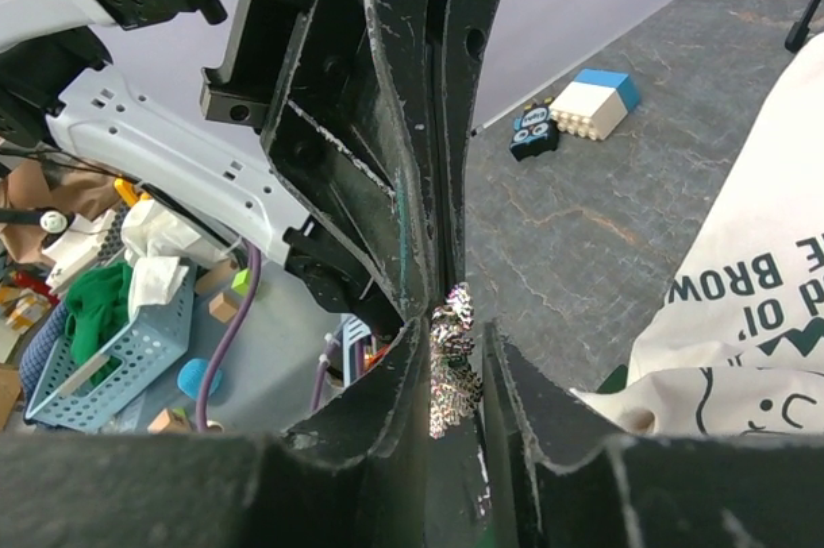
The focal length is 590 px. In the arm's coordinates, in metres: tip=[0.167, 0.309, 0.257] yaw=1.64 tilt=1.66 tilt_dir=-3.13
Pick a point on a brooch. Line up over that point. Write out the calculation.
Brooch: at (453, 370)
Where the gripper would land: (456, 328)
Offset right in the picture ≈ -0.005 m
Offset up in the picture ≈ -0.008 m
Picture right, in the arm's axes = (cos(yaw), sin(yaw)) = (cos(1.64), sin(1.64)) = (-0.069, 0.998)
Picture up, in the arm's axes = (-sin(yaw), cos(yaw)) = (-0.998, -0.069)
Move = offset right × picture right + offset up × picture up = -0.005 × (-0.069, 0.998) + (-0.008) × (-0.998, -0.069) = (0.008, -0.004) m
Goal = tip + move = (0.167, 0.309) + (0.008, -0.004) = (0.175, 0.305) m
Length of the move = √(0.008² + (-0.004)²) = 0.009 m
Already lined up (within 0.02 m)? 0.009 < 0.02, so yes
